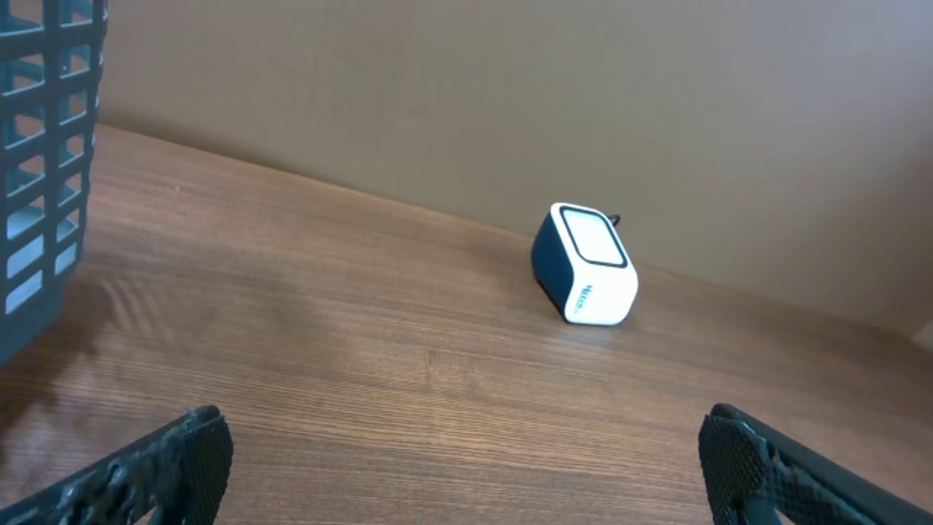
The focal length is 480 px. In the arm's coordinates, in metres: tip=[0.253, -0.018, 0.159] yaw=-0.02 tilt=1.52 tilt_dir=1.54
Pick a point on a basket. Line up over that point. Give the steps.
Basket: at (53, 29)
Spot straight below the gripper: below the picture
Gap right in the picture ≈ -0.191 m
Gap up in the picture ≈ 0.157 m
Picture right, in the arm's axes = (cos(yaw), sin(yaw)) = (cos(-0.02), sin(-0.02)) = (1.000, -0.020)
Picture up, in the arm's axes = (-sin(yaw), cos(yaw)) = (0.020, 1.000)
Move = gap right × picture right + gap up × picture up = -0.191 × (1.000, -0.020) + 0.157 × (0.020, 1.000) = (-0.188, 0.161) m
Goal = tip + move = (0.253, -0.018) + (-0.188, 0.161) = (0.065, 0.143) m
Length of the move = √((-0.188)² + 0.161²) = 0.248 m
Lined up before the move (within 0.02 m)? 0.248 ≥ 0.02, so no
